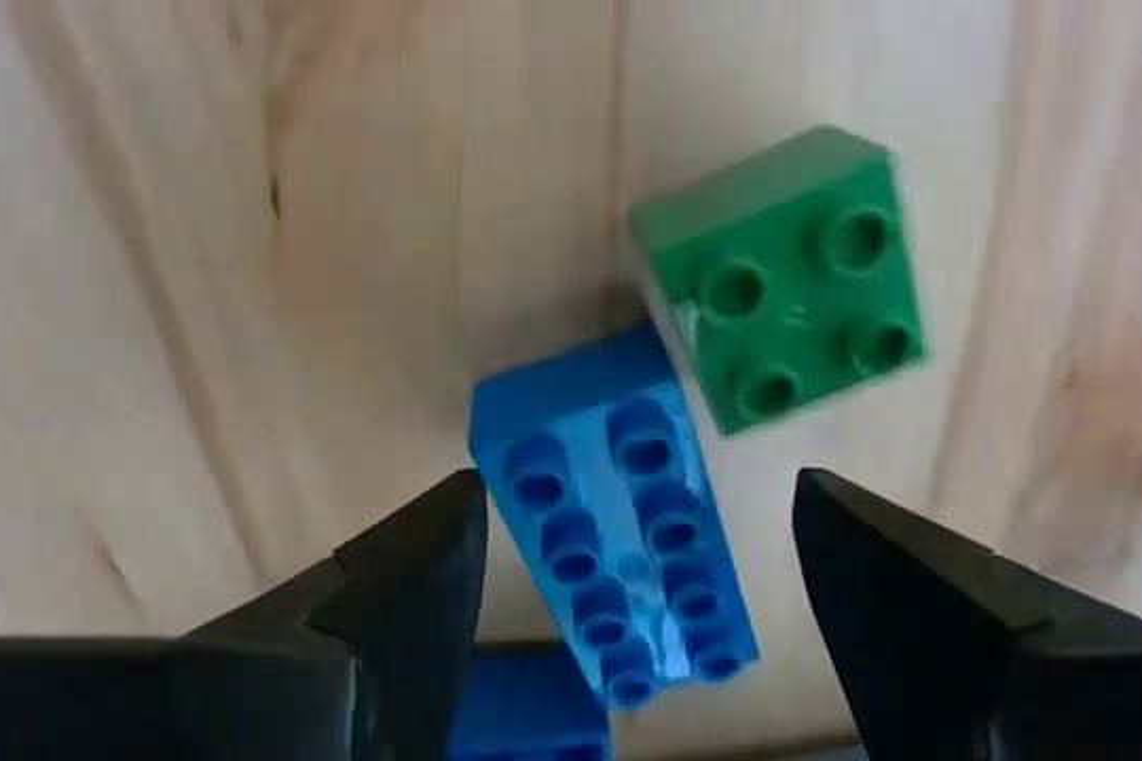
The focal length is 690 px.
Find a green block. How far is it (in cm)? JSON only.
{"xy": [787, 275], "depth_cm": 8.5}
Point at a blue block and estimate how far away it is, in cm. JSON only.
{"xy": [616, 537], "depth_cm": 10.7}
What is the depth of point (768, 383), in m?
0.091
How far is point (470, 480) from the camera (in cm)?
10.0
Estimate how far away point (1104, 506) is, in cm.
13.8
